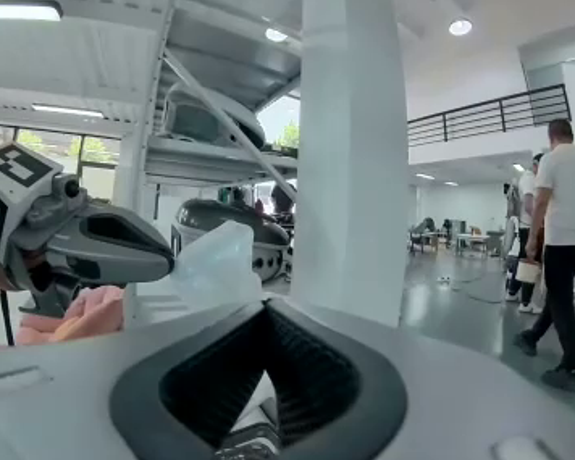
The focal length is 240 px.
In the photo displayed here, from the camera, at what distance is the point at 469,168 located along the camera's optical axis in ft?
16.398

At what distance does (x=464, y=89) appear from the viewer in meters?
4.199

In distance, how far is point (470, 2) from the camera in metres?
2.718

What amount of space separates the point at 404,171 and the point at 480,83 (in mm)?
5773

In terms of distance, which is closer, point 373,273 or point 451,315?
point 373,273

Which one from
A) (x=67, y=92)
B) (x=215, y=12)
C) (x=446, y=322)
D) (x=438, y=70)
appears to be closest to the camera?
(x=215, y=12)

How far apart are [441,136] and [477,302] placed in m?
4.266

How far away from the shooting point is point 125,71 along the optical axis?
2.197 metres

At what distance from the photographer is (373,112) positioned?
1.853 feet

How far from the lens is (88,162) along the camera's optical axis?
391.5cm

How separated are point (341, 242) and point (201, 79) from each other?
971mm

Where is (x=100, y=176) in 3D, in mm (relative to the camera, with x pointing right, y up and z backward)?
(-3850, 956, -4118)

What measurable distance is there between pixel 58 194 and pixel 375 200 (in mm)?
607

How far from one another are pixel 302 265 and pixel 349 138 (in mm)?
366

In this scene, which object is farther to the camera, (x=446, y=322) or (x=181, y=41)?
(x=446, y=322)

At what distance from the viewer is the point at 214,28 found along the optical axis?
1.954 ft

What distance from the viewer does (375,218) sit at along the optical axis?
59.9 cm

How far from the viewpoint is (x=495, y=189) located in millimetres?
4930

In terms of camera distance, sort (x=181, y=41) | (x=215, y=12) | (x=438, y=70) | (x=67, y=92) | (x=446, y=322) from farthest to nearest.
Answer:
1. (x=438, y=70)
2. (x=67, y=92)
3. (x=446, y=322)
4. (x=181, y=41)
5. (x=215, y=12)

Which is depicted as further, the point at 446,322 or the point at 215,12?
the point at 446,322

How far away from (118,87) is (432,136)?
649.9 cm

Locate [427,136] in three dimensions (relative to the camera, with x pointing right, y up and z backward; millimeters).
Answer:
(3482, 2165, -5233)

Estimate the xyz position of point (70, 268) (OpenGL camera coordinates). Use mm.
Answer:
(-172, -39, -156)
